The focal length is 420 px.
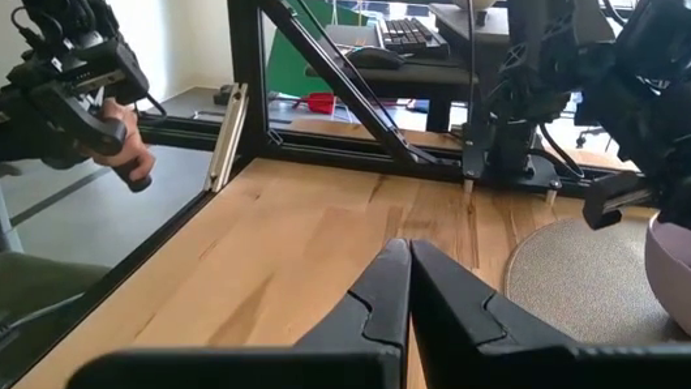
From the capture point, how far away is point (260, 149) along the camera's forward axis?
2.005 ft

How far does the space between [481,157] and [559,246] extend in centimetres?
17.1

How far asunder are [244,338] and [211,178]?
0.259m

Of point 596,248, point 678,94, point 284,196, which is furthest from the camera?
point 284,196

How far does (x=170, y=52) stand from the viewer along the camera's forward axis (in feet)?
9.755

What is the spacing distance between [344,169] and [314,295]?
9.73 inches

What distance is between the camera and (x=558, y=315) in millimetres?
349

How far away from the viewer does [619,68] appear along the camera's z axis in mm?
358

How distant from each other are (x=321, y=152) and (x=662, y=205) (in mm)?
401

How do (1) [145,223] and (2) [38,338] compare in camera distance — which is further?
(1) [145,223]

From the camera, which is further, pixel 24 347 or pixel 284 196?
pixel 284 196

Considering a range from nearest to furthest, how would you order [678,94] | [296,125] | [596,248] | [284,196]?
[678,94]
[596,248]
[284,196]
[296,125]

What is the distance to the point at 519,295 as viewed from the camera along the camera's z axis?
37.0 cm

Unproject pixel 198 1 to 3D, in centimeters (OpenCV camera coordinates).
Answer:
(-102.5, -135.1, 298.3)

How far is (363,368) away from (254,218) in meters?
0.452

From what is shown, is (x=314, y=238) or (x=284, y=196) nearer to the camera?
(x=314, y=238)

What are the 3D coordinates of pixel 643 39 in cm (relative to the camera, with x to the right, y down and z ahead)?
(24.8, -12.8, 32.8)

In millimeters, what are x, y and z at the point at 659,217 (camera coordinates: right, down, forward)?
(269, 20, 342)

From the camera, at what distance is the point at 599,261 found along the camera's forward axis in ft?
1.344

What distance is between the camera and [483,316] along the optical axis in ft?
0.212

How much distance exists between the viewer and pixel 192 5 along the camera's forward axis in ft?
9.881

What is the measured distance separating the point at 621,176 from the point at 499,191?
0.634 feet

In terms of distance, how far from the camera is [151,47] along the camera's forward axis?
2829 mm
